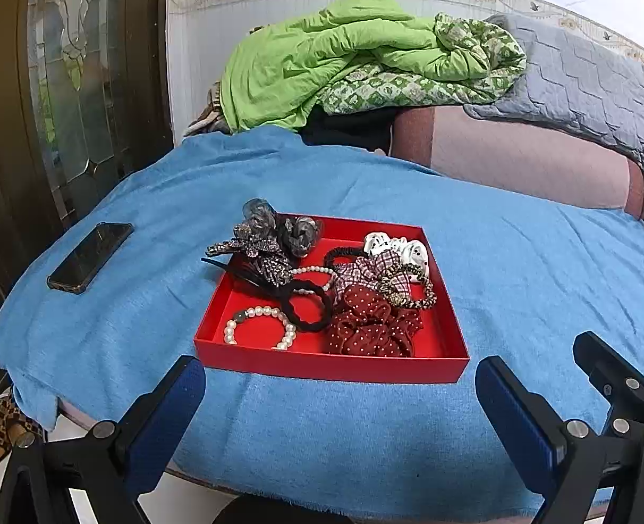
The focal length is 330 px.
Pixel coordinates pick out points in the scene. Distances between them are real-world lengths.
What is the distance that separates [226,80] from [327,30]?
319 millimetres

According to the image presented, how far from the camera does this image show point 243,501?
204 mm

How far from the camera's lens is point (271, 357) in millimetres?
256

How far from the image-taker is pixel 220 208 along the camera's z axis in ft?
1.68

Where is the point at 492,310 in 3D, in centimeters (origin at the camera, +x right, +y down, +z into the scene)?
(20.1, 5.8, 34.7)

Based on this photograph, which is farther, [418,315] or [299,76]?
[299,76]

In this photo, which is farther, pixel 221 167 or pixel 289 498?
pixel 221 167

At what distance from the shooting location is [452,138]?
0.71 metres

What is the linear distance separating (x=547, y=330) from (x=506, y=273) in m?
0.12

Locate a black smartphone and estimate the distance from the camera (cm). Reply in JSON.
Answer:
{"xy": [90, 256], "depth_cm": 38.4}

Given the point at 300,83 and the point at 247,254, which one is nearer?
the point at 247,254

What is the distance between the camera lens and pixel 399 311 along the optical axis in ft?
0.99

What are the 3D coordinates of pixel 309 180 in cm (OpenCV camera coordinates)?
(-2.5, -15.8, 62.4)

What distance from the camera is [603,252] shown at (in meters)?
0.47

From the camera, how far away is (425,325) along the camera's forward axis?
0.33m

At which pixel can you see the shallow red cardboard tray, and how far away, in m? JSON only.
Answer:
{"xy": [333, 367], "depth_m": 0.258}

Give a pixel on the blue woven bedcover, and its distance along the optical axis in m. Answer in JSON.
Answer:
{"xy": [530, 271], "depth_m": 0.420}

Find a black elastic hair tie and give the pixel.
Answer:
[310,306]

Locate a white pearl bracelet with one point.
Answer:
(259, 327)

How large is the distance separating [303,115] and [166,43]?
68.9 centimetres

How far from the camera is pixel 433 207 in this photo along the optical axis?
0.57 m

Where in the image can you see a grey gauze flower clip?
[264, 234]

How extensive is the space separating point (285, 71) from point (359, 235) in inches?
22.37
